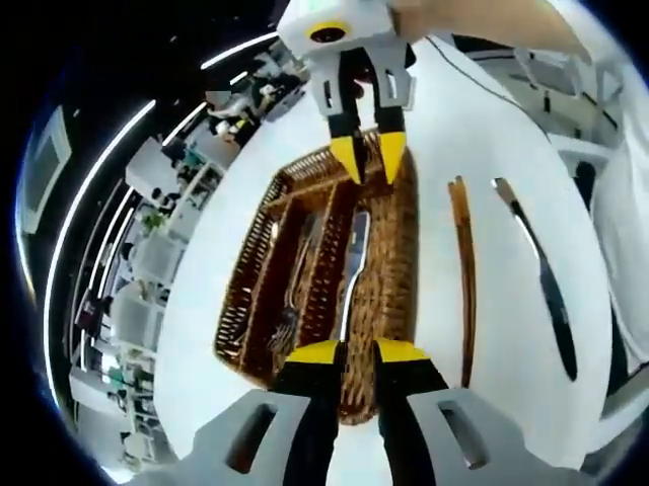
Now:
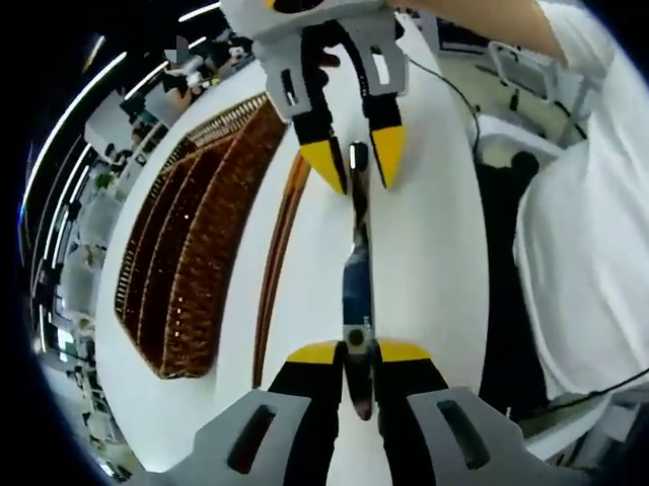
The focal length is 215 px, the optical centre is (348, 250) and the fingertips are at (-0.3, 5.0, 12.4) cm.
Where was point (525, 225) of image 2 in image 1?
[599, 228]
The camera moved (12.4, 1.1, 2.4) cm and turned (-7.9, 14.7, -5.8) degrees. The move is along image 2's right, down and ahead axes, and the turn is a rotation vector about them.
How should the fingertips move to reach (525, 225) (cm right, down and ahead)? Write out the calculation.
Same point in image 1: (599, 228)
Lens distortion: too large to triangulate
Estimated depth ~ 19.1 cm
Right of the camera ~ 21.2 cm
Down from the camera ~ -3.0 cm
Offset = (right, down, depth) - fingertips = (21.2, -3.0, 19.1) - (-0.3, 5.0, 12.4) = (21.5, -8.0, 6.7) cm
Between the fingers? no
